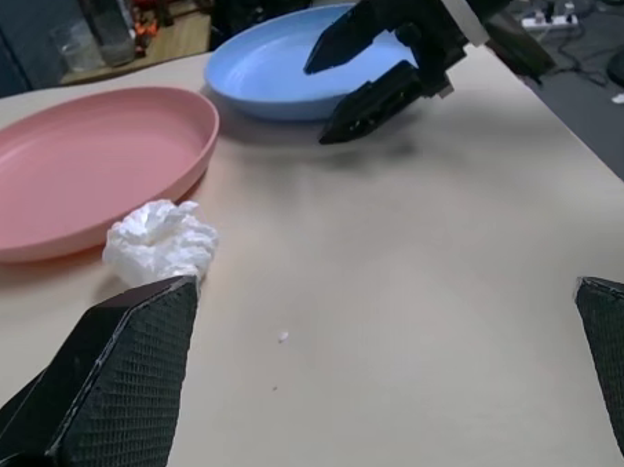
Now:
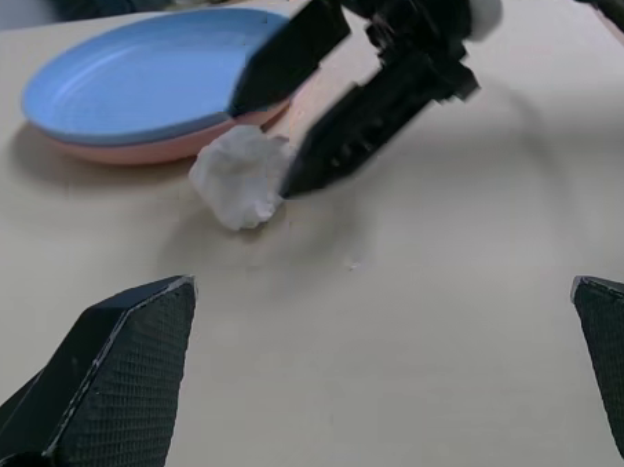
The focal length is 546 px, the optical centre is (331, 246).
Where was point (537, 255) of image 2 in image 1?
[473, 302]
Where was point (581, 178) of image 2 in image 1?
[502, 216]
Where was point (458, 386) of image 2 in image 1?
[416, 458]
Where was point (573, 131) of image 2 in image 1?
[486, 169]
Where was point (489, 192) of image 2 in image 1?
[416, 242]
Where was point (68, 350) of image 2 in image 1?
on the gripper
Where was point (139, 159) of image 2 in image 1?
[48, 254]
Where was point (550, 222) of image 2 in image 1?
[479, 266]
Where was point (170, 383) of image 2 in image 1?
on the gripper
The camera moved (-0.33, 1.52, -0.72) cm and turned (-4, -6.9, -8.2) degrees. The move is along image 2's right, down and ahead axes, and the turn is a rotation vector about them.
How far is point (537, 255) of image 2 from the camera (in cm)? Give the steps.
In image 1: (473, 302)
Lens distortion: small
With the camera's turn undone = (473, 302) rotated by (4, 6.9, 8.2) degrees = (537, 290)
Disparity in y = 290 − 255 = 35 px
Pixels from centre = 290 − 246 = 44 px
Depth = (focal length × move down − pixels from centre × move ahead) / disparity = (546 × 1.52 − 44 × (-0.72)) / 35 = (829.92 − (-31.68)) / 35 = 861.6 / 35 = 24.6 cm
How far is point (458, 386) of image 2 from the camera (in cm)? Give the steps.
In image 1: (416, 458)
Lens distortion: small
With the camera's turn undone = (416, 458) rotated by (4, 6.9, 8.2) degrees = (453, 434)
Disparity in y = 434 − 386 = 48 px
Pixels from centre = 434 − 246 = 188 px
Depth = (focal length × move down − pixels from centre × move ahead) / disparity = (546 × 1.52 − 188 × (-0.72)) / 48 = (829.92 − (-135.36)) / 48 = 965.28 / 48 = 20.1 cm
